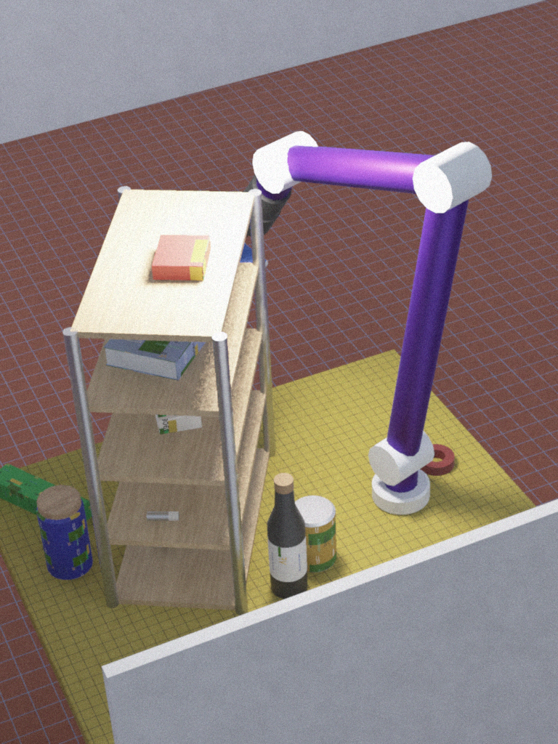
What's the depth of the can seen at <319, 532> in this frame in centimeters? Reply in plain English.
It's roughly 237 centimetres from the lens.
Depth of the battery seen at <162, 516> from the viewer in centimeters? Reply in plain English.
Maybe 232 centimetres.
Give me the range from the camera to the bottle seen at <286, 541>. (Unit: centimeters) Reply in plain English.
The depth is 230 centimetres.
Tell me how far it is between the point at <248, 219> and the point at <7, 703>. (Unit: centimeters) Reply in plain English.
Somewhere around 136 centimetres.
